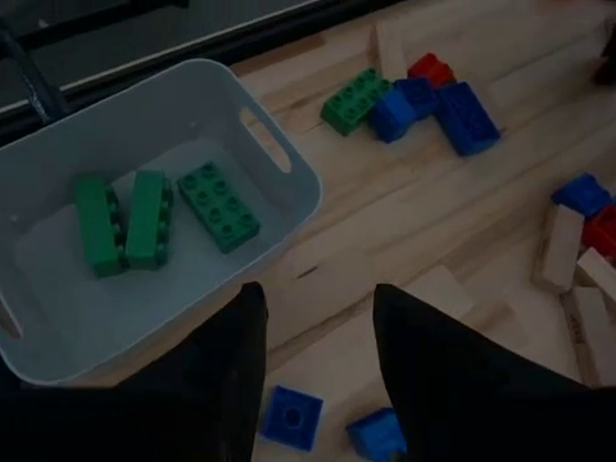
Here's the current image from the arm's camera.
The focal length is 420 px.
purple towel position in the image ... not in frame
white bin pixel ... (272, 225)
